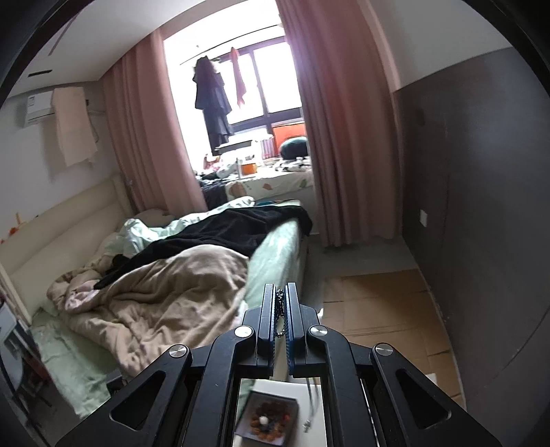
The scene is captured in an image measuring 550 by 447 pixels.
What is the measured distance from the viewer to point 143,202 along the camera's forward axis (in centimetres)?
197.5

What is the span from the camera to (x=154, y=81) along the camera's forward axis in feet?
4.227

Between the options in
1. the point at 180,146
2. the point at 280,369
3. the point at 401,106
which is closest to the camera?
the point at 280,369

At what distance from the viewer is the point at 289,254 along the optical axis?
1.020 meters

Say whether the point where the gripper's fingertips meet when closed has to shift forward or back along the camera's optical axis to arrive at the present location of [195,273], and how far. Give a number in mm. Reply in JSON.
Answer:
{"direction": "forward", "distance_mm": 564}

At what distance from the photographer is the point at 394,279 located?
1.231 metres

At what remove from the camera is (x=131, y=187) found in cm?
188.4

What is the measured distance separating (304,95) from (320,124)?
0.233m

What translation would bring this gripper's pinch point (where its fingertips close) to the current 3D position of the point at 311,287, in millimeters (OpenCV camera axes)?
(228, 303, 1256)

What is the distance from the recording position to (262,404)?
1.165 ft

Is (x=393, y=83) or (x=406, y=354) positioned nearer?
(x=406, y=354)

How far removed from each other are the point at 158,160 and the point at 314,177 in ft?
4.710

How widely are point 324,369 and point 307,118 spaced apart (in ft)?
4.847

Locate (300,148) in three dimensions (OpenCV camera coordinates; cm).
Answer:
(19.0, -73.5, 165.4)

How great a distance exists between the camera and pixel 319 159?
139.3cm

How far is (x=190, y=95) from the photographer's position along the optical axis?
189.5 cm

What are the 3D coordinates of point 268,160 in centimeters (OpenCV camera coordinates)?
(-10.5, -83.9, 223.9)

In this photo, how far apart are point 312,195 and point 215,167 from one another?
137.2 centimetres

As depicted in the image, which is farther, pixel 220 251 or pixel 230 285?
pixel 220 251

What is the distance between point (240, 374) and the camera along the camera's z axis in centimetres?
6.9

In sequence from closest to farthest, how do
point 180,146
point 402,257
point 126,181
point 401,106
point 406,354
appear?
1. point 406,354
2. point 401,106
3. point 402,257
4. point 180,146
5. point 126,181

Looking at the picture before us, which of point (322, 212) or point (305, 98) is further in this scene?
point (322, 212)

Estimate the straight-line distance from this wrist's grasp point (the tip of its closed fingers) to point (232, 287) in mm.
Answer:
625

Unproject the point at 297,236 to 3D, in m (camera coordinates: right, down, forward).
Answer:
(0.114, -0.004, 1.226)

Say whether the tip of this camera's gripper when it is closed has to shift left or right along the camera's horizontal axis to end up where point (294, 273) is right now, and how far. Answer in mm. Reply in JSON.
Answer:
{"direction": "right", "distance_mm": 87}

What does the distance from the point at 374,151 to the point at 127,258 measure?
5.686 ft

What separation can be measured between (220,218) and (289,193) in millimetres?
665
